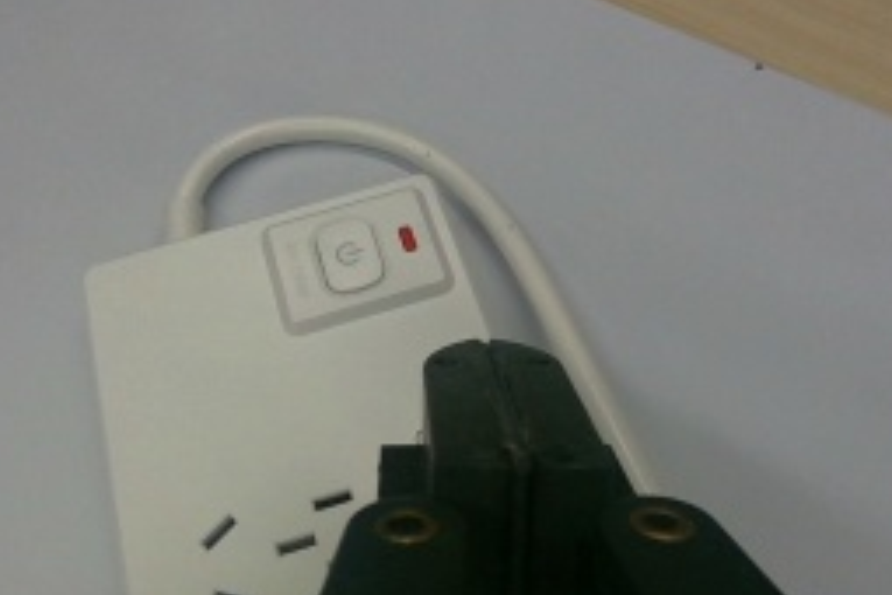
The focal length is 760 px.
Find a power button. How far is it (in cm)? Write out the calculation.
Location: (351, 260)
Edge pixels: (323, 262), (377, 247)
Size in pixels = sqrt((377 - 323)**2 + (262 - 247)**2) = 56 px
Actual size ~ 1.2 cm
Distance from the camera = focal length * actual size / size in pixels = 760 * 1.2 / 56 = 16.3 cm
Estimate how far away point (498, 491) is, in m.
0.076
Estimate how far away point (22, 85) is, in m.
0.230
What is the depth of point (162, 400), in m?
0.161
